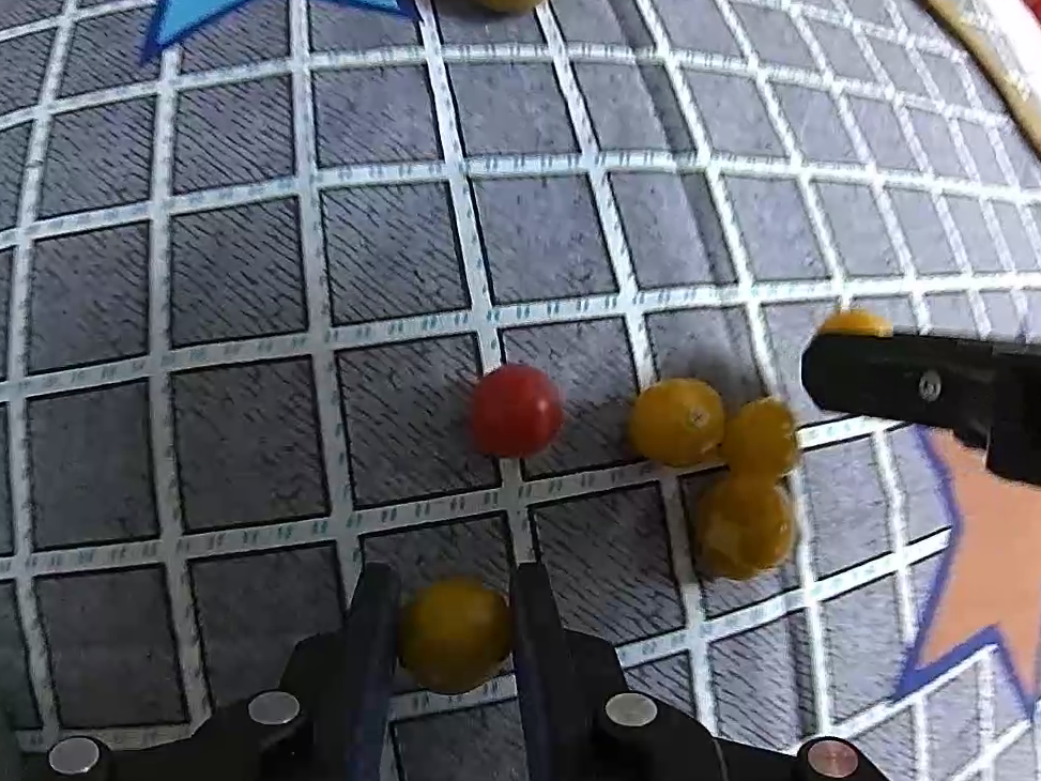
- If the small round red tomato near (516, 403) were pushed straight away from the yellow fruit near (676, 418), which way would it move from the camera's view, left or right?
- left
- In a horizontally mirrored copy of this shot, the small round red tomato near (516, 403) sits on which side of the yellow fruit near (676, 418), left or right?
- right
